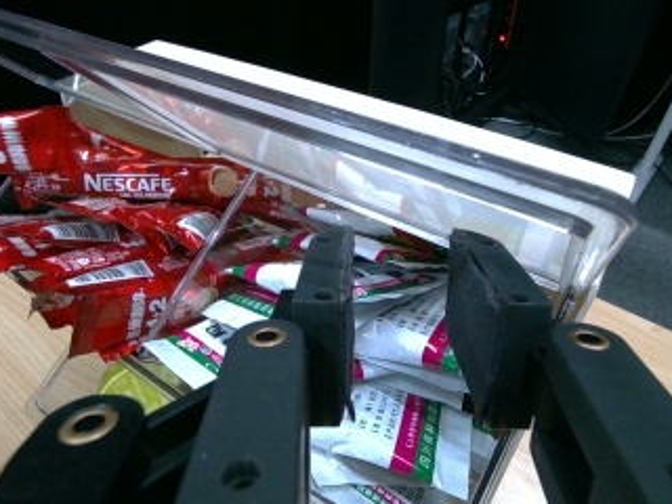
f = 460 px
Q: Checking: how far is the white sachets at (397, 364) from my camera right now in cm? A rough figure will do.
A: 16 cm
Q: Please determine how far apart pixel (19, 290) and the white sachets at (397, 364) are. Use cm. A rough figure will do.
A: 47 cm
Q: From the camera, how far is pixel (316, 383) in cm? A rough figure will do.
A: 8 cm
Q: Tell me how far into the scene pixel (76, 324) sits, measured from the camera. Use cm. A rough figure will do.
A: 17 cm
